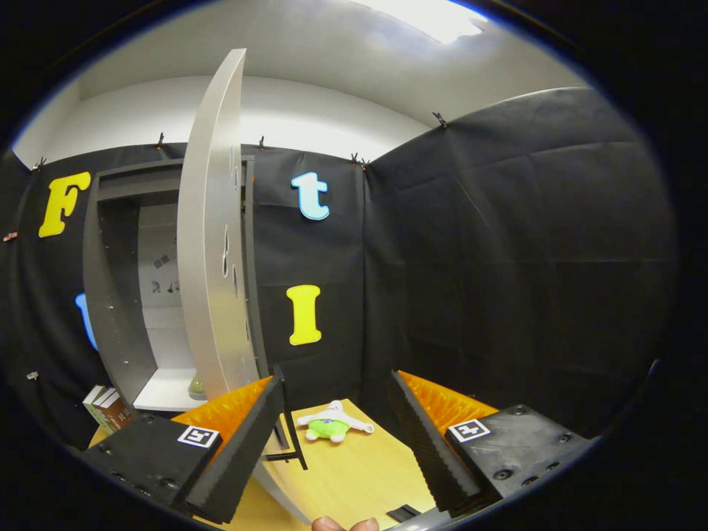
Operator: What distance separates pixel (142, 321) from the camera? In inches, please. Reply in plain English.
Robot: The distance from the camera to pixel (142, 321) is 19.7 in.
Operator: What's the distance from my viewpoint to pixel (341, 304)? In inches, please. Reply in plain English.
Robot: Looking through the camera, pixel (341, 304) is about 49.5 in away.
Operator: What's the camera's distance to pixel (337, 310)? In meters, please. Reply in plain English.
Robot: From the viewpoint of this photo, pixel (337, 310) is 1.240 m away.
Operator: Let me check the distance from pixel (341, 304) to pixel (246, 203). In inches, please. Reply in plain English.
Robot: From pixel (341, 304) to pixel (246, 203) it is 35.8 in.
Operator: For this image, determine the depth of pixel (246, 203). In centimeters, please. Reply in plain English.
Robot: Pixel (246, 203) lies at roughly 44.9 cm from the camera.
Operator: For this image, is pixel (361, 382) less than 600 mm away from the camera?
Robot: nope
